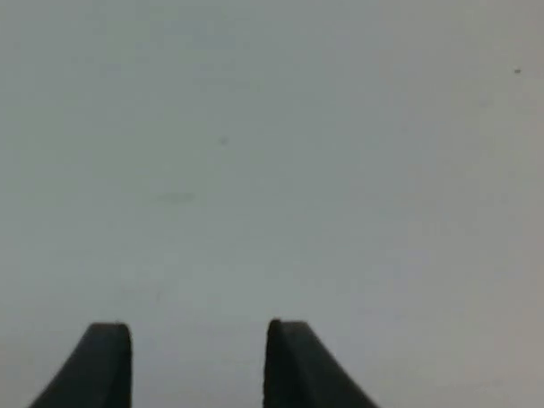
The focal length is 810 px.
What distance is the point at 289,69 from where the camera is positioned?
1.423ft

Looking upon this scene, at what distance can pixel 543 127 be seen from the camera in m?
0.423

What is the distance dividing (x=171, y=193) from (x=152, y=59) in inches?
4.33

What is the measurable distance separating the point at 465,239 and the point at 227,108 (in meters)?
0.127

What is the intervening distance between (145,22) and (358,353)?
0.804 feet

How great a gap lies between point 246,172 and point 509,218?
0.113 meters

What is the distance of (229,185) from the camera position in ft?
1.156

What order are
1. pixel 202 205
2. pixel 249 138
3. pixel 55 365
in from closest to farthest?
pixel 55 365 < pixel 202 205 < pixel 249 138

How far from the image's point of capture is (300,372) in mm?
99

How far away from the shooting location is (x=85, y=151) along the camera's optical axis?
13.97 inches

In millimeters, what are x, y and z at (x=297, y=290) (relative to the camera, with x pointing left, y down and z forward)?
(-10, 32, 311)

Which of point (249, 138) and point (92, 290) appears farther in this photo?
point (249, 138)

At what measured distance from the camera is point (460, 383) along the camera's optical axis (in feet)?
0.951

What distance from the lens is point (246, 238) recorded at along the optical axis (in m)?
0.328

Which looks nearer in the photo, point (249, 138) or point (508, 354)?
point (508, 354)

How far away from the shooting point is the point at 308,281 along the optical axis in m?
0.316

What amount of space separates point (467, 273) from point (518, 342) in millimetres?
35

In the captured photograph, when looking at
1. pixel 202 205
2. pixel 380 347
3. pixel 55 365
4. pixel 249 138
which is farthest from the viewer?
pixel 249 138

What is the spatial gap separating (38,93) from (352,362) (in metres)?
0.202

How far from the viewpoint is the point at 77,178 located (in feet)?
1.116

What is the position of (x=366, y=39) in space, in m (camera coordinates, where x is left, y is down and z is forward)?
(-0.053, -0.094, 0.470)

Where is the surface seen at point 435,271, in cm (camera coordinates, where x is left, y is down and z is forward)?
(-6.3, 2.6, 33.1)

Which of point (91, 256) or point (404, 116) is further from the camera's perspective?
point (404, 116)
